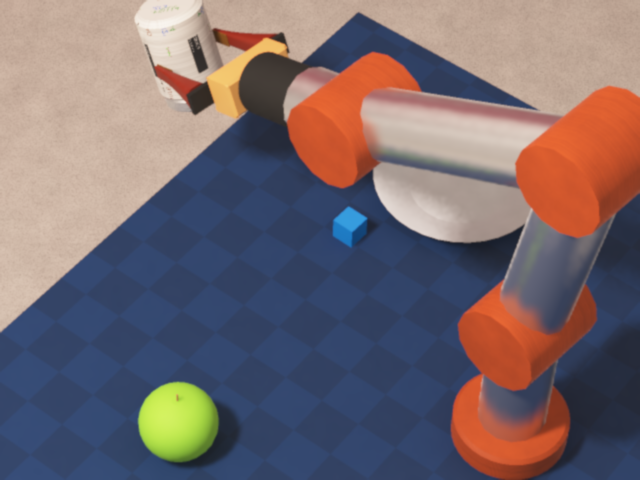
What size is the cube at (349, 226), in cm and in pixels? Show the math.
Actual size ~ 3.7 cm
Endpoints: (340, 240), (359, 213)
Apparent size = sqrt((359 - 340)**2 + (240 - 213)**2) = 33 px
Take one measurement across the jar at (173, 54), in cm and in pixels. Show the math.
Actual size ~ 7.2 cm
Endpoints: (149, 62), (214, 41)
Apparent size = sqrt((214 - 149)**2 + (62 - 41)**2) = 68 px
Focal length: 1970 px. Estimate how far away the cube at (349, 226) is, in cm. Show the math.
Distance = focal length * actual size / apparent size = 1970 * 3.7 / 33 = 220.9 cm
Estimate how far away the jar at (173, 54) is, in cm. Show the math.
Distance = focal length * actual size / apparent size = 1970 * 7.2 / 68 = 208.6 cm
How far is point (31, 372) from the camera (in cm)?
209.7
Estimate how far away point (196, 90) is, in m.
2.000
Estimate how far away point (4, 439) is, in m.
2.041
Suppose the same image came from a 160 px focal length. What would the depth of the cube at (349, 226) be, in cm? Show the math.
Distance = focal length * actual size / apparent size = 160 * 3.7 / 33 = 17.9 cm
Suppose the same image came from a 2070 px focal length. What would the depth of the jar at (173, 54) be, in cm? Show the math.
Distance = focal length * actual size / apparent size = 2070 * 7.2 / 68 = 219.2 cm
